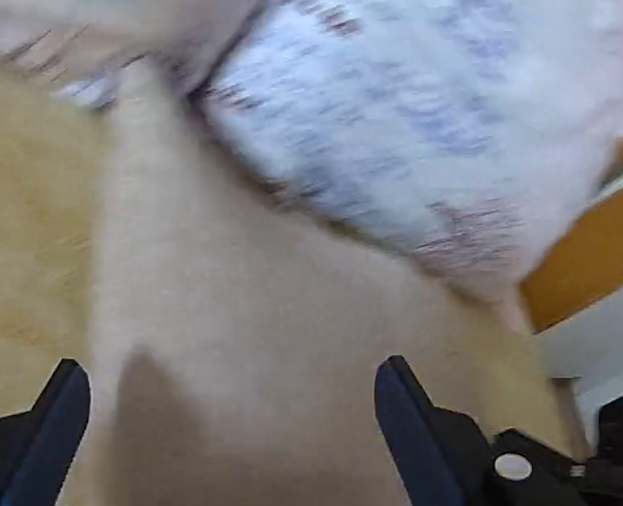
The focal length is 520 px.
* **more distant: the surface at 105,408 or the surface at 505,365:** the surface at 505,365
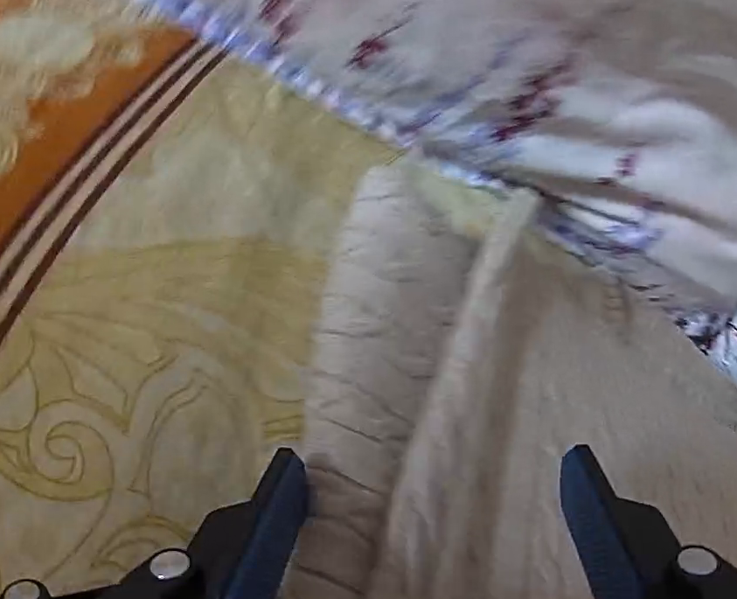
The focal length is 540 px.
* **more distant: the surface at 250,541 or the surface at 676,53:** the surface at 676,53
